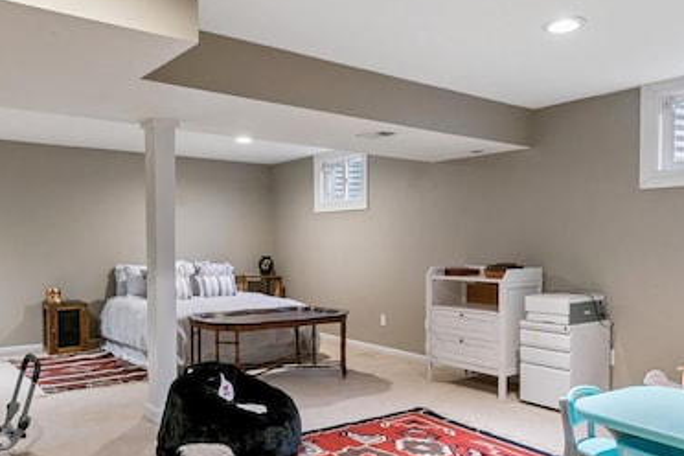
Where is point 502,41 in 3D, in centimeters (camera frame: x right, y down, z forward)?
(91, -105, 328)

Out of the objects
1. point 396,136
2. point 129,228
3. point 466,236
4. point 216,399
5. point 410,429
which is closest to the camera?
point 216,399

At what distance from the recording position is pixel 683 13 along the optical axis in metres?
2.92

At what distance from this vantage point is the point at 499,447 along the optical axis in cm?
335

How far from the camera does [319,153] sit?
730cm

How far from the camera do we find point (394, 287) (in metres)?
6.25

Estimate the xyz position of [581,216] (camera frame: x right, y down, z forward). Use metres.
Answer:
(1.94, -0.09, 4.61)

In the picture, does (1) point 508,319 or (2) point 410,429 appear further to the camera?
(1) point 508,319

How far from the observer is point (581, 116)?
4604mm

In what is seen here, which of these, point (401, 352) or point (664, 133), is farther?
point (401, 352)

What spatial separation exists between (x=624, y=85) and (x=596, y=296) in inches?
62.8

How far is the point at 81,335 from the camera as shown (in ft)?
20.7

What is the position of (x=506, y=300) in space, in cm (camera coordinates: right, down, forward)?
(134, 60, 455)

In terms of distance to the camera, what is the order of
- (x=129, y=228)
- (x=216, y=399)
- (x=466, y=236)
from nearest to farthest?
(x=216, y=399), (x=466, y=236), (x=129, y=228)

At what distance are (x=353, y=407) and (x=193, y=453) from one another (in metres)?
1.57

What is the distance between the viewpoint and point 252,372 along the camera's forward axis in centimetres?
535

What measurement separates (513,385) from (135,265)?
4.72m

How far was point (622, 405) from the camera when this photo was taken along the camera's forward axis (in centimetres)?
244

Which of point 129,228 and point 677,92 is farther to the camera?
point 129,228

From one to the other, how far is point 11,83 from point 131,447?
2185 millimetres

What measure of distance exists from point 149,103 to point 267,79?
726 mm

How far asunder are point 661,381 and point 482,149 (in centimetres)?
246

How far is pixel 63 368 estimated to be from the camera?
17.8 ft
